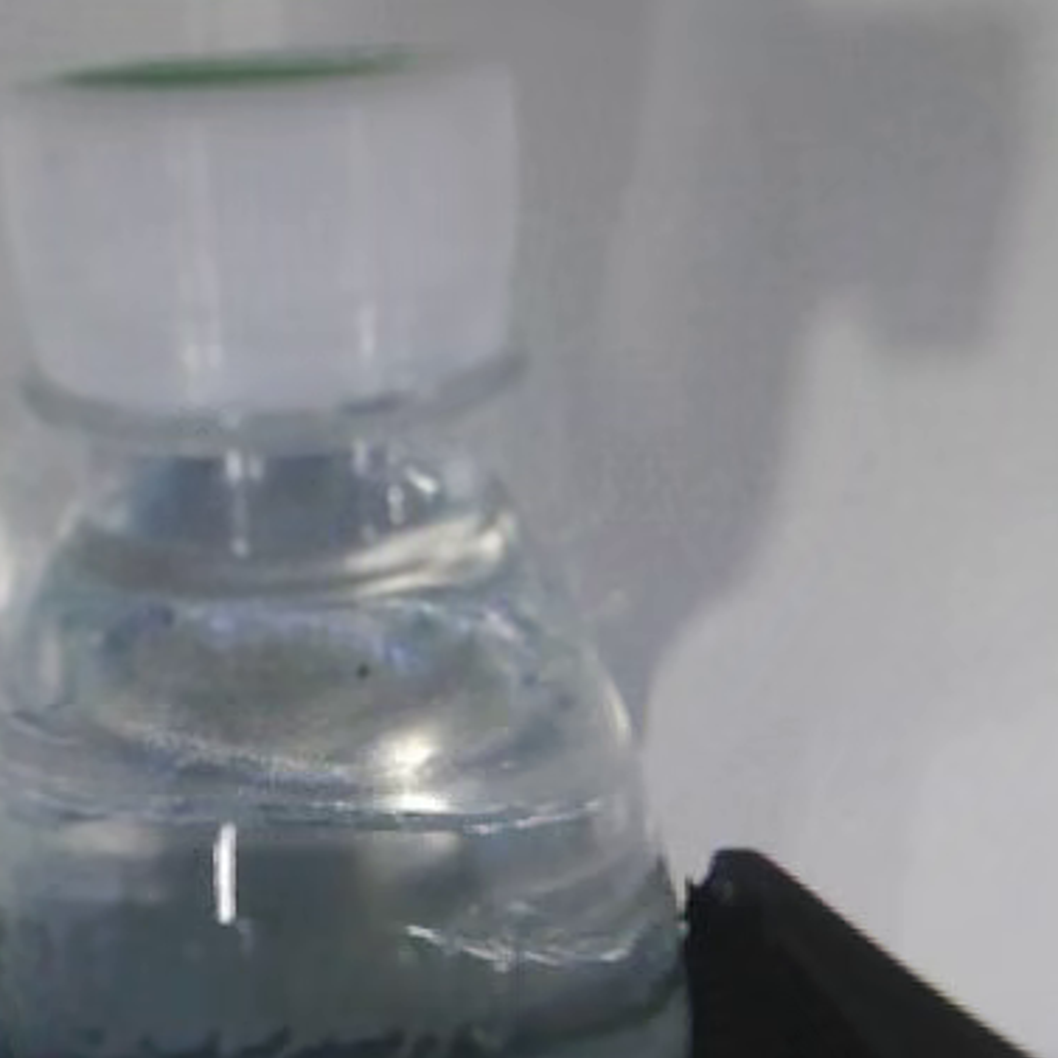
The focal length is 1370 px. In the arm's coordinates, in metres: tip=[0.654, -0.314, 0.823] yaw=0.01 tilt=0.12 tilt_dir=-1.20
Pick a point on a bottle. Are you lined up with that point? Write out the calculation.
Bottle: at (324, 1022)
Spot straight below the gripper: (322, 896)
Offset right in the picture ~ -0.001 m
Offset up in the picture ~ 0.005 m, ignoring height (the point only appears below the landing spot because of the viewpoint)
Picture right, in the arm's axes = (cos(yaw), sin(yaw)) = (cos(0.01), sin(0.01)) = (1.000, 0.010)
Picture up, in the arm's axes = (-sin(yaw), cos(yaw)) = (-0.010, 1.000)
Move = offset right * picture right + offset up * picture up = -0.001 * (1.000, 0.010) + 0.005 * (-0.010, 1.000) = (-0.001, 0.005) m
Target = tip + move = (0.654, -0.314) + (-0.001, 0.005) = (0.653, -0.309) m
Length of the move = sqrt((-0.001)**2 + 0.005**2) = 0.005 m
Lined up (within 0.02 m)? 0.005 < 0.02, so yes
